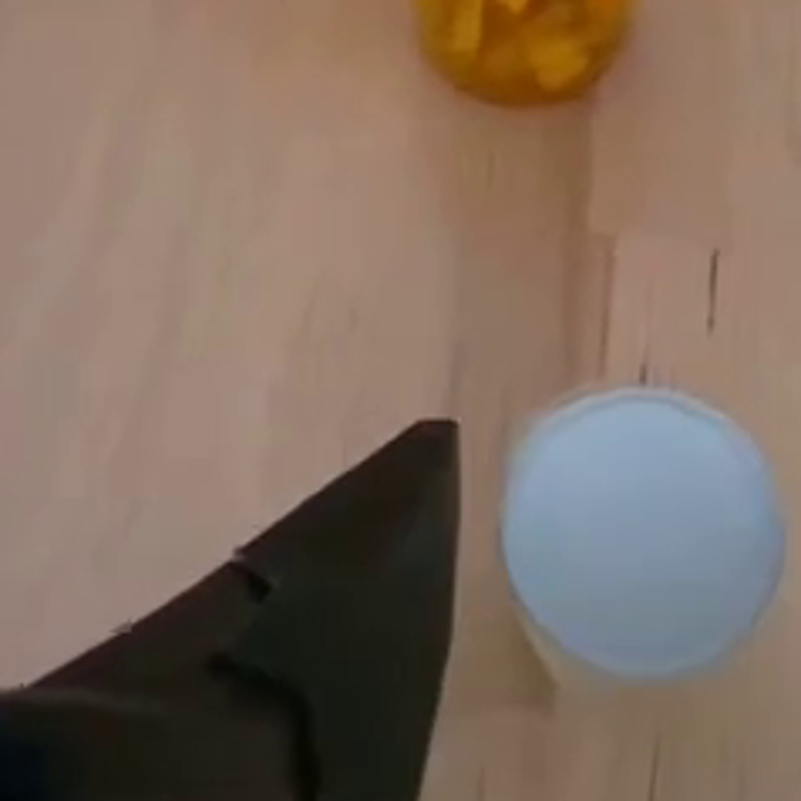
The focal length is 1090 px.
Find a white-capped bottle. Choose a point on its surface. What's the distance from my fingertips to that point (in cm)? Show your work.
Where the fingertips would meet: pixel (661, 461), depth ≈ 10.9 cm
White-capped bottle: pixel (637, 536), depth ≈ 9.9 cm
Forward = object depth − fingertip depth = 9.9 − 10.9 = -1.0 cm
Right of the fingertips ≈ -0.3 cm
Down from the fingertips ≈ 0.5 cm
Straight-line distance = √(forward² + right² + down²) = √((-1.0)² + (-0.3)² + 0.5²) = 1.2 cm
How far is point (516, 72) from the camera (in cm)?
17.8
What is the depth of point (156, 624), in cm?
6.5
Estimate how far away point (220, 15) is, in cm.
19.1
